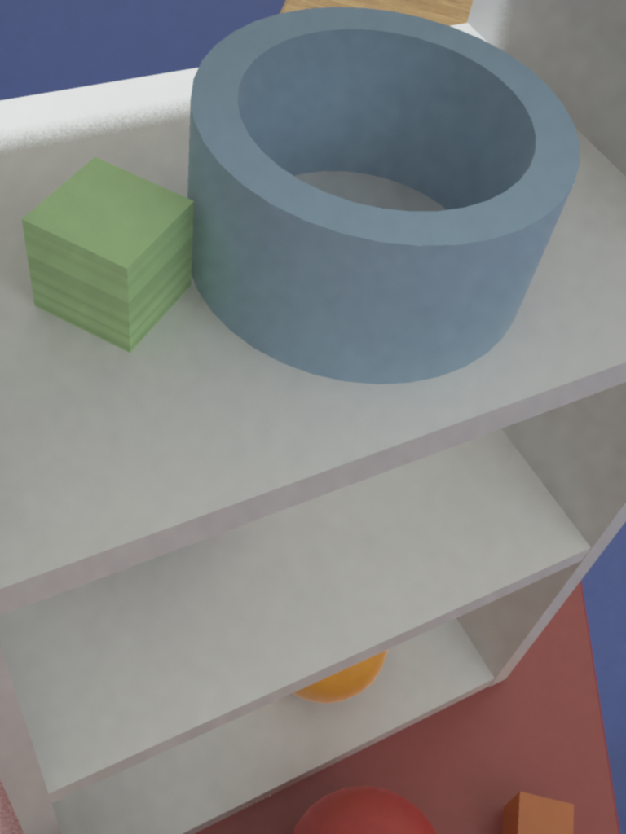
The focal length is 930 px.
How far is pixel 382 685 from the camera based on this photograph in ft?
1.62

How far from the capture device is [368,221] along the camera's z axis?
0.21 m

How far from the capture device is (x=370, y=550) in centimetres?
37.7

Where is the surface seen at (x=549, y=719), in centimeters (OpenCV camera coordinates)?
(12.9, 16.5, 50.5)

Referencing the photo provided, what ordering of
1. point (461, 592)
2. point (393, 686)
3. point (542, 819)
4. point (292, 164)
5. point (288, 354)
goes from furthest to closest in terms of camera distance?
point (393, 686)
point (542, 819)
point (461, 592)
point (292, 164)
point (288, 354)

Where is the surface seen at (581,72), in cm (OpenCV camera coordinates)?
(9.1, -11.7, 31.6)

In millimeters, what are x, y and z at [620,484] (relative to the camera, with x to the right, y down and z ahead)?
(120, 26, 362)

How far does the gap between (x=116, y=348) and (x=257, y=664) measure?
0.15 m

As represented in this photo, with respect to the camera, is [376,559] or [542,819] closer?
[376,559]

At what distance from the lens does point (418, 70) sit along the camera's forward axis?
0.26 meters

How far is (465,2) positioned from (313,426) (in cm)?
150.7

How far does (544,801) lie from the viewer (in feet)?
1.48

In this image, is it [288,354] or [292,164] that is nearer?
[288,354]

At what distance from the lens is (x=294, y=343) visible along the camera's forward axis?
234 millimetres

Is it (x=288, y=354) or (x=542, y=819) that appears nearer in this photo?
(x=288, y=354)

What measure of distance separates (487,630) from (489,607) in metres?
0.02

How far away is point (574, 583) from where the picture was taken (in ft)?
1.39

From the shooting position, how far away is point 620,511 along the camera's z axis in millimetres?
369

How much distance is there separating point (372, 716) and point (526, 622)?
96mm

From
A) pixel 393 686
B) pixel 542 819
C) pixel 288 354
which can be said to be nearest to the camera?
pixel 288 354

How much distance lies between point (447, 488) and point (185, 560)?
4.60 inches

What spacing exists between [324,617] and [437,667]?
0.17 meters

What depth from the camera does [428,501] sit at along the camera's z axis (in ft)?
1.30
